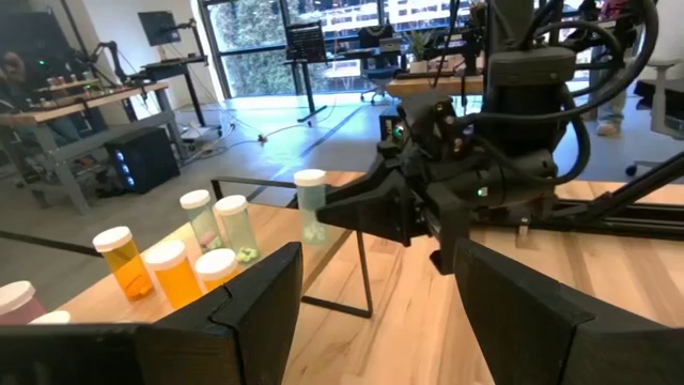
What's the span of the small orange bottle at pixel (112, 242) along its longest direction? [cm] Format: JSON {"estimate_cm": 6.5}
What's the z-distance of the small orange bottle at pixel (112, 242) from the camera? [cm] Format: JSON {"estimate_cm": 27.6}
